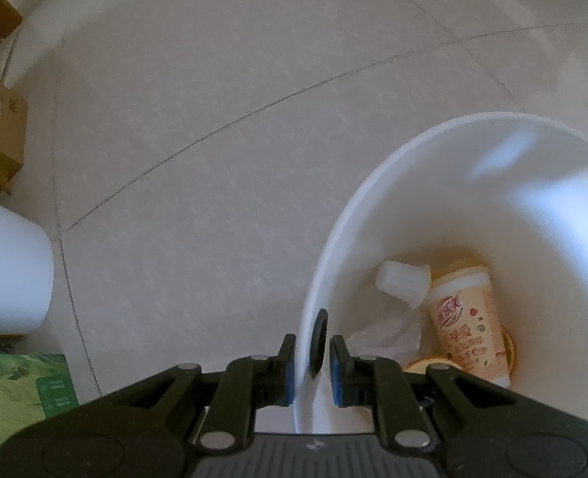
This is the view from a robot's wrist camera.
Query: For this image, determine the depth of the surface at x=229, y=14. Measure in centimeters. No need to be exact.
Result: 52 centimeters
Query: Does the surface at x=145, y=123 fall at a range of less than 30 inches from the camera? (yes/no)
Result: yes
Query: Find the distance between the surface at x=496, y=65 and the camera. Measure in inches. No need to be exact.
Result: 17 inches
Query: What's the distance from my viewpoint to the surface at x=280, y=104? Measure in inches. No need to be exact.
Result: 17 inches
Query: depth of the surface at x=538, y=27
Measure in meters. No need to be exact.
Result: 0.44 meters
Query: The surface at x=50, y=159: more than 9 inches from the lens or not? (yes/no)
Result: yes
